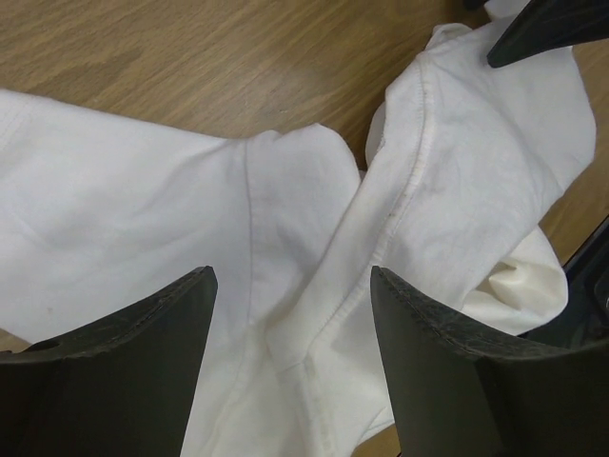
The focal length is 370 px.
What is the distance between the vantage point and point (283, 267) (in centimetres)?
20.7

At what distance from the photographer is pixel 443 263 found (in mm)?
180

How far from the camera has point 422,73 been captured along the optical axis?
0.205 metres

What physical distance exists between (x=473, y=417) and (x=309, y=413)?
0.145 meters

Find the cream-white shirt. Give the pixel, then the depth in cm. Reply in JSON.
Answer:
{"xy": [144, 219], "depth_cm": 20.3}

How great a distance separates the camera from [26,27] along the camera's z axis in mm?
180

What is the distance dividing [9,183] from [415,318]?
0.173 meters

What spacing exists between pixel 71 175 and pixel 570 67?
1.017 feet

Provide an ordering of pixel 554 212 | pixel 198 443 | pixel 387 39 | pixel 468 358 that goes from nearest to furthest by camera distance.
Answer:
pixel 468 358 < pixel 198 443 < pixel 387 39 < pixel 554 212

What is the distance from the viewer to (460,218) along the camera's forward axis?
0.180 m

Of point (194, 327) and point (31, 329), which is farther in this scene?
point (31, 329)

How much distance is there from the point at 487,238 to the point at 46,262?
0.725 feet

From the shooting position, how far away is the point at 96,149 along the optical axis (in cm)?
18.0

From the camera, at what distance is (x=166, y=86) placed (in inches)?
8.03

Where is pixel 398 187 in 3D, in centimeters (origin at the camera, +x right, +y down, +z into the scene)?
(4.6, -2.4, 18.8)

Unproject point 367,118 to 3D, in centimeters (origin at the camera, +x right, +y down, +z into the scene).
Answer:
(4.1, -7.7, 25.0)

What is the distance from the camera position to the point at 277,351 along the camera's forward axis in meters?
0.205

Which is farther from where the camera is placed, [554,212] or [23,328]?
[554,212]
